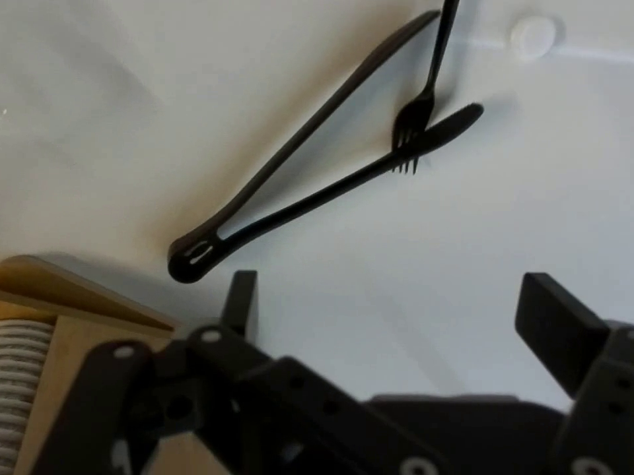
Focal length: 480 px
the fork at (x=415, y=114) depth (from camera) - 32.4 cm.
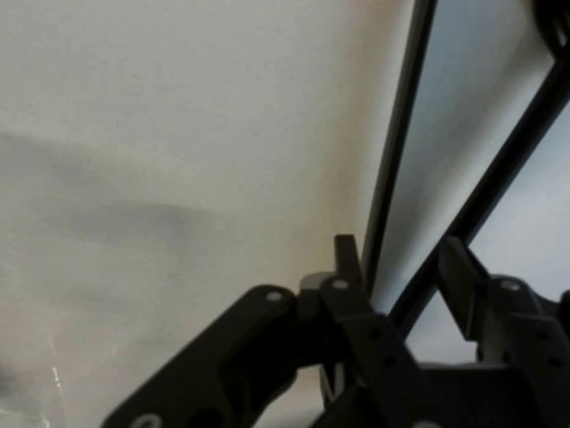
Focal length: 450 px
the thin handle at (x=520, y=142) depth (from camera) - 17.4 cm.
